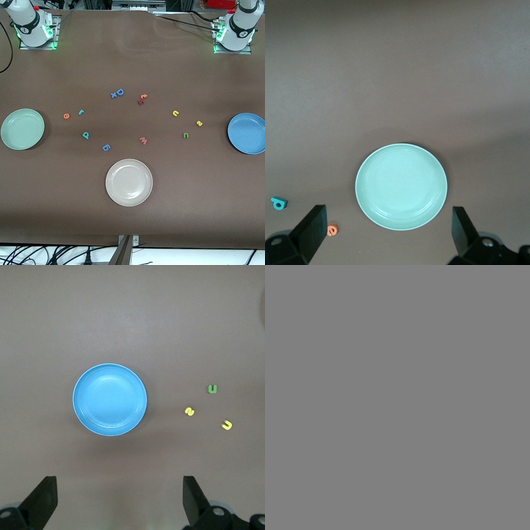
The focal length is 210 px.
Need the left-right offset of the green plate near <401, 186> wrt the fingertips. right: 0.5 cm
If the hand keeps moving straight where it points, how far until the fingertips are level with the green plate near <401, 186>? 30.6 cm
